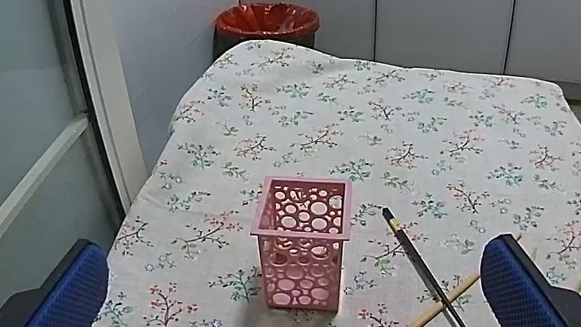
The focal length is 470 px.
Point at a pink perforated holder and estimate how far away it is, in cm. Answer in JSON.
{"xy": [302, 243], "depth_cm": 35.4}
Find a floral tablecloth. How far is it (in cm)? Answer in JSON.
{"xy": [380, 130], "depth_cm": 64.8}
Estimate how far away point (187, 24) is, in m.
0.98
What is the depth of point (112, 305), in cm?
39.0
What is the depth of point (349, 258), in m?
0.45
